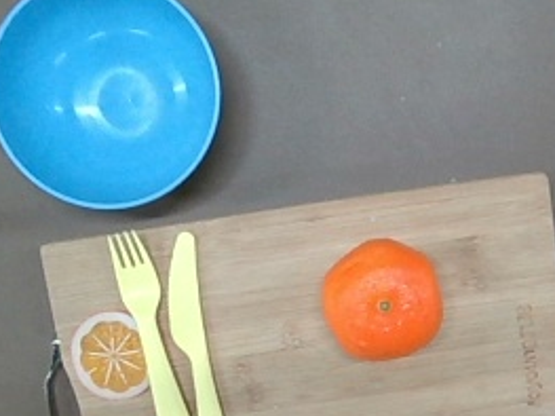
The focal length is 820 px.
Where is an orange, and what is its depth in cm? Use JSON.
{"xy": [380, 294], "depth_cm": 47.3}
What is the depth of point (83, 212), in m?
0.531
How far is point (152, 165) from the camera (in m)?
0.504
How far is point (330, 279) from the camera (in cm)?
48.9
